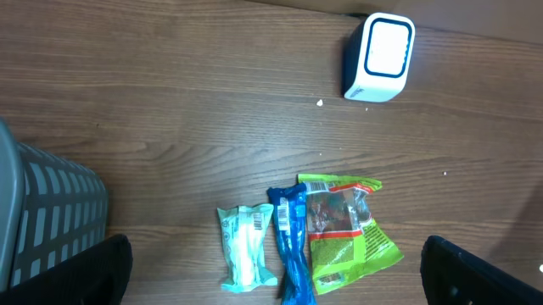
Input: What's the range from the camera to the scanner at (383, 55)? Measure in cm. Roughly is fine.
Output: 43 centimetres
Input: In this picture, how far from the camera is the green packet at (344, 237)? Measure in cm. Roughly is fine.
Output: 42 centimetres
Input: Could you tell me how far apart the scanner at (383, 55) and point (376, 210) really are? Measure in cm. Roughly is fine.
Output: 26 centimetres
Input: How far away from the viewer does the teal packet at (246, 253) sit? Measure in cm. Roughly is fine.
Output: 39 centimetres
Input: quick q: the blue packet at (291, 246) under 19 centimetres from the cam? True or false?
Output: false
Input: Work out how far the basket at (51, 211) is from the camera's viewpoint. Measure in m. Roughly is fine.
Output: 0.21 metres
